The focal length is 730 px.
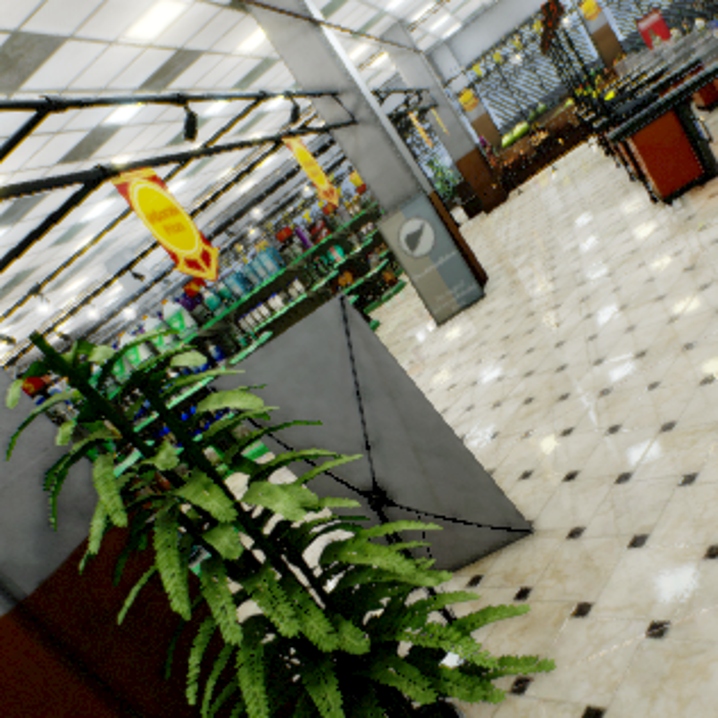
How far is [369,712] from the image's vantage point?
7.03 ft

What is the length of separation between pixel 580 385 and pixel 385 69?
21.5 metres

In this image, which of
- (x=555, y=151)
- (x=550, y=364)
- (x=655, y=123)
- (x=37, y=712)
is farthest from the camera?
(x=555, y=151)

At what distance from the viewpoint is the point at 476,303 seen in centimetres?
1047

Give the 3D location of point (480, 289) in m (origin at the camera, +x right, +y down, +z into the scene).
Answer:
(1.78, -0.93, 10.42)

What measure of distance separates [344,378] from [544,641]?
1.53 metres

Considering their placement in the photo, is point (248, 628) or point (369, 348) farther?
point (369, 348)

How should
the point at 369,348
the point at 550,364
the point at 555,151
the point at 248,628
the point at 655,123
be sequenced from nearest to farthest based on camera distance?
the point at 248,628 < the point at 369,348 < the point at 550,364 < the point at 655,123 < the point at 555,151

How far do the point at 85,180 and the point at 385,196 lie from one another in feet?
23.1

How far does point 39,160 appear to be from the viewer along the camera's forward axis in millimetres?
11343

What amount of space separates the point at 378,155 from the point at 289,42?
6.00 feet

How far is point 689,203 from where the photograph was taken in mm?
7820

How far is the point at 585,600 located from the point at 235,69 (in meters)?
12.5

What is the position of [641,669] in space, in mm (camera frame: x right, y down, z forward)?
(1059, 1158, 2482)

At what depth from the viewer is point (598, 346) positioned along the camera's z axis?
5772mm

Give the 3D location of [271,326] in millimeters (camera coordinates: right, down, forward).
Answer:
(-1662, -561, 15137)

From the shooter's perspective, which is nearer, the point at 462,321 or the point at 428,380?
the point at 428,380

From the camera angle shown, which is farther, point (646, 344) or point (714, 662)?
point (646, 344)

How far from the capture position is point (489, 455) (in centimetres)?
524

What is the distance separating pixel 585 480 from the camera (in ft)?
13.1

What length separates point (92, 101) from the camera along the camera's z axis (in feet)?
16.3

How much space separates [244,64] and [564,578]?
1238 centimetres

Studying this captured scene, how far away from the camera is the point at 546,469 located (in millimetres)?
4447
